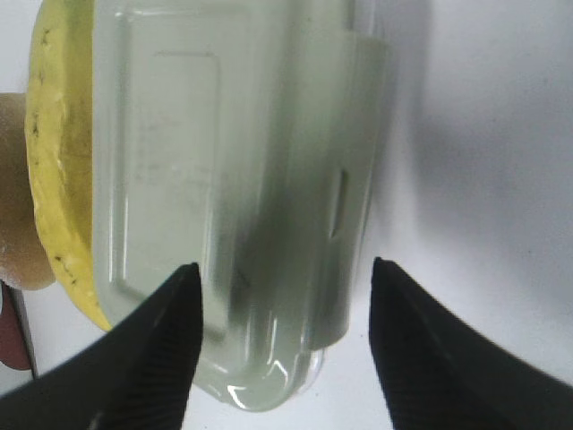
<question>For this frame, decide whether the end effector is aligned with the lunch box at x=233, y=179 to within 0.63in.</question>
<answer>no</answer>
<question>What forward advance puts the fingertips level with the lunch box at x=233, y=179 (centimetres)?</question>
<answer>Approximately 2.1cm.</answer>
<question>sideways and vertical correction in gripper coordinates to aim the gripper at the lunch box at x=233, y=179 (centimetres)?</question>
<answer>Left 1.5cm and up 2.5cm.</answer>
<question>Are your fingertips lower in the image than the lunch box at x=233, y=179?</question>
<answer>Yes.</answer>
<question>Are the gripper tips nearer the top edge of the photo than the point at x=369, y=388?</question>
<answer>Yes.</answer>
